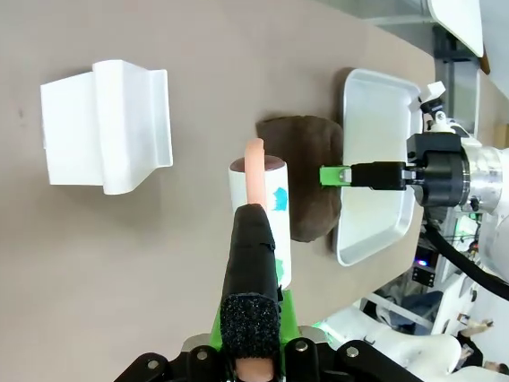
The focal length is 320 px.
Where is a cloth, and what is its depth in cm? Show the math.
Pixel: (306, 142)
Opposite edges: (295, 117), (331, 229)
Size in the image = √((331 − 295)² + (229 − 117)²) = 118 px
True size ≈ 15.0 cm
Distance = focal length × true size ÷ size in the image = 320 × 15.0 ÷ 118 = 40.7 cm
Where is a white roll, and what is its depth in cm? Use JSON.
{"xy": [277, 171], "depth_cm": 21.0}
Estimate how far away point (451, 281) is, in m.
1.868
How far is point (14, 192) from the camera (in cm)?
27.0
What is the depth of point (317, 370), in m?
0.090
